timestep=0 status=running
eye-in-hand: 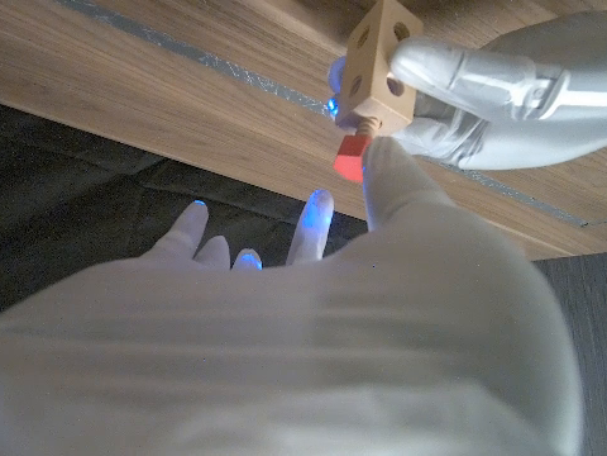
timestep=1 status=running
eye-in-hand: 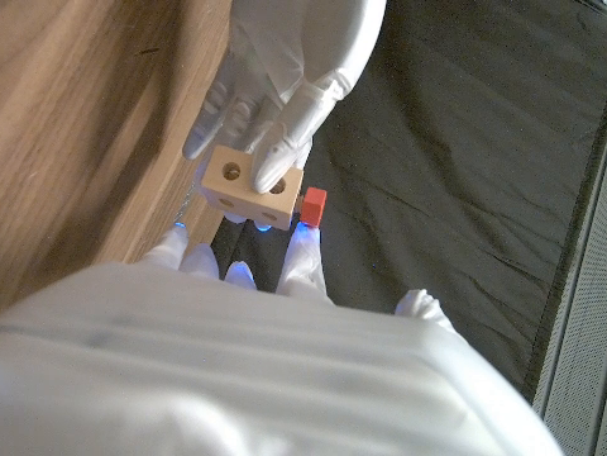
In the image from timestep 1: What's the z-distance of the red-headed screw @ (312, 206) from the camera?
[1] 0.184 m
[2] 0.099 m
[1] 0.184 m
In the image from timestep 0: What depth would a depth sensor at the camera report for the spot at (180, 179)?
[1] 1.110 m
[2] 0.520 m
[2] 0.520 m
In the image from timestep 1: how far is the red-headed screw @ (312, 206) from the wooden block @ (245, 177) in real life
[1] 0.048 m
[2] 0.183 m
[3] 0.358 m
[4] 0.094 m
[1] 0.048 m
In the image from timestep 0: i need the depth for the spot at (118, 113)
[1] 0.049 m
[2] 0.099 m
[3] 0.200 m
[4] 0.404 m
[4] 0.404 m
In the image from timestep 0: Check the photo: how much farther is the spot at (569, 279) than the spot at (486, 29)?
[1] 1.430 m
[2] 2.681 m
[1] 1.430 m
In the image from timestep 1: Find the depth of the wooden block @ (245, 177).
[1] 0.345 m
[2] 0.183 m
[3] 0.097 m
[2] 0.183 m
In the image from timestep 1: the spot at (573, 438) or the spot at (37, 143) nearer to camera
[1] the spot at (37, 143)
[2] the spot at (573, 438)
[1] the spot at (37, 143)
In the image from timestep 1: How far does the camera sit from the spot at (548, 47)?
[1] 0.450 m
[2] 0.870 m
[2] 0.870 m
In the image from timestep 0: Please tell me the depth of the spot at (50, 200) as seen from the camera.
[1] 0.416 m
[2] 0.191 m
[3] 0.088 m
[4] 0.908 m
[1] 0.416 m
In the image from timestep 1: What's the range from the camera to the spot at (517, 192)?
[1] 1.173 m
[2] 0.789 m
[2] 0.789 m
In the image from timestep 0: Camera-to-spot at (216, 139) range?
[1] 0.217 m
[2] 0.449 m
[2] 0.449 m
